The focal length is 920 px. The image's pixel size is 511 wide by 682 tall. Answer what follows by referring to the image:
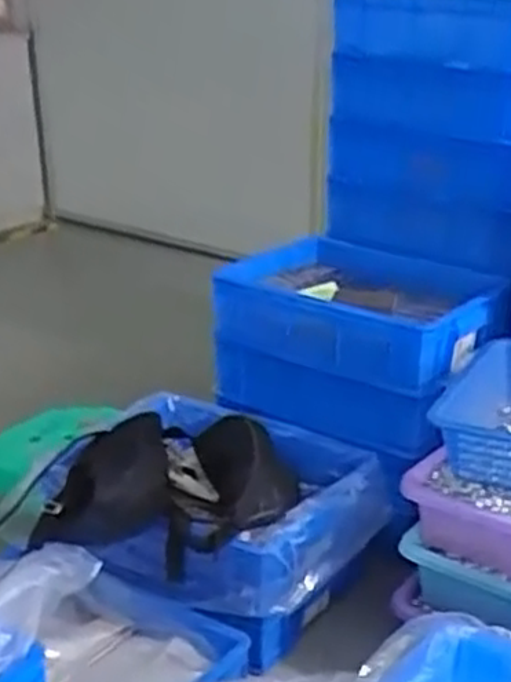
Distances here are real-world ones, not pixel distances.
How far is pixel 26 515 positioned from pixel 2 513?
6.8 cm

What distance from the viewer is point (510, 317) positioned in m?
1.43

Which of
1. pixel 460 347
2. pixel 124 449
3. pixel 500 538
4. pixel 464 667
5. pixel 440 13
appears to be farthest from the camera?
pixel 440 13

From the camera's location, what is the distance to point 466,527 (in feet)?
3.72

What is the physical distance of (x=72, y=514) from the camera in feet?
4.22

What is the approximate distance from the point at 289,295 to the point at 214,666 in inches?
23.08

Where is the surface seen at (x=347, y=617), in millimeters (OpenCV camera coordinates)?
(143, 434, 1403)

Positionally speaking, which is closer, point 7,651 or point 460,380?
point 7,651

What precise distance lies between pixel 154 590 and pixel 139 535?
7.9 cm

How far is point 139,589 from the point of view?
1.27m

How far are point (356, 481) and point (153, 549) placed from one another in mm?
298

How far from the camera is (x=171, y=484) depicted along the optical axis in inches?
53.01

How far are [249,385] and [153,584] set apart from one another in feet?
1.47

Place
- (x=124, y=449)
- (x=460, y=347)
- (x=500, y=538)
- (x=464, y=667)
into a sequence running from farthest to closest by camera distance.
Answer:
(x=460, y=347)
(x=124, y=449)
(x=500, y=538)
(x=464, y=667)

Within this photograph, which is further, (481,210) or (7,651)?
(481,210)

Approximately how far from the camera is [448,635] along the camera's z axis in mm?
807

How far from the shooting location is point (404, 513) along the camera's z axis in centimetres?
137.0

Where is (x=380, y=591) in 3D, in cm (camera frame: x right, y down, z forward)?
(19.2, 38.6, 138.1)

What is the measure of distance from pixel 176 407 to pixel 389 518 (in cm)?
42.0

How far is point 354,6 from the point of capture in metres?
1.80

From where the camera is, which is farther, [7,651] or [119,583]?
[119,583]

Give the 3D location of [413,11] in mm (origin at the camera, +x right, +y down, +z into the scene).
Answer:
(271, -553, 1623)

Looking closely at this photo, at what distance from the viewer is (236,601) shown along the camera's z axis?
1197mm
